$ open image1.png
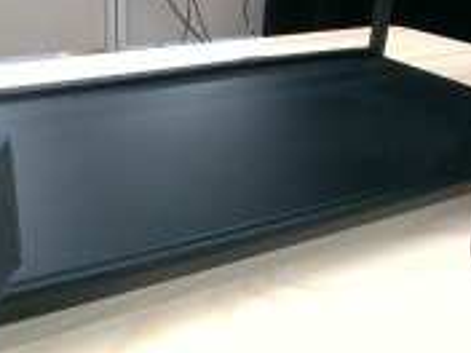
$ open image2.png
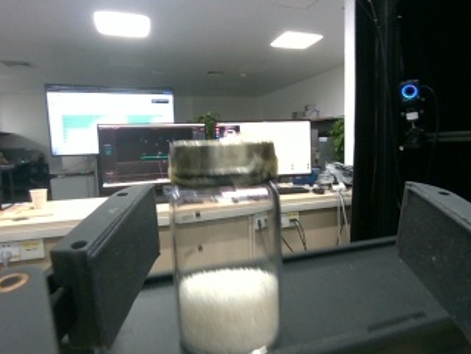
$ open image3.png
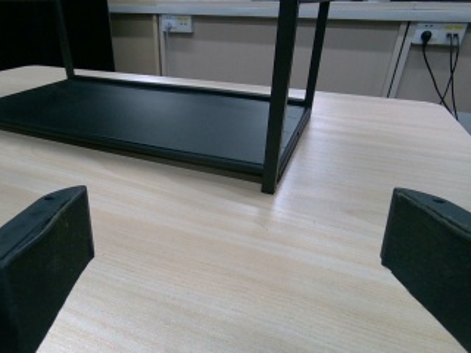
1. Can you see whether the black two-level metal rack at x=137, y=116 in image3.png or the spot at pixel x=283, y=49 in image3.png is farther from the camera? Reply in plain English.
That would be the black two-level metal rack at x=137, y=116 in image3.png.
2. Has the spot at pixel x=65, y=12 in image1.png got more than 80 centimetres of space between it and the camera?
Yes
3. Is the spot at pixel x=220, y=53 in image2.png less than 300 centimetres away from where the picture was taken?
No
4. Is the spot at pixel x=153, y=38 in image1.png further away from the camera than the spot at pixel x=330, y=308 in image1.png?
Yes
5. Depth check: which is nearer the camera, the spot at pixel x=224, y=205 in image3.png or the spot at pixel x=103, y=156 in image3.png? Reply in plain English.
Should be the spot at pixel x=224, y=205 in image3.png.
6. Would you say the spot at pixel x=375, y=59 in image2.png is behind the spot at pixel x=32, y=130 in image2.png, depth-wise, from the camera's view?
No
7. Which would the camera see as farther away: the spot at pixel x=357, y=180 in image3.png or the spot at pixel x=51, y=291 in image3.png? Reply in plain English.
The spot at pixel x=357, y=180 in image3.png is the farther one.
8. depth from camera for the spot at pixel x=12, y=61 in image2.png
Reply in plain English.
453 centimetres.
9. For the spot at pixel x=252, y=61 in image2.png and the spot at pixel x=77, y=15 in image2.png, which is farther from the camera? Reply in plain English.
The spot at pixel x=252, y=61 in image2.png sits farther back.
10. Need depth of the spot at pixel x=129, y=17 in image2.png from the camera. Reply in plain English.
I'd say 354 centimetres.
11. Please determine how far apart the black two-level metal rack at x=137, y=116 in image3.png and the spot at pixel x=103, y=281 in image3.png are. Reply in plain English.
Looks like 30 centimetres.
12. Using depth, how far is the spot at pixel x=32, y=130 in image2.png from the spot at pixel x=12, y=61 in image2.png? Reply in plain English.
Looks like 125 centimetres.
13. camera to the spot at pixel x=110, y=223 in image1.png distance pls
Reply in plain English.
That's 25 centimetres.
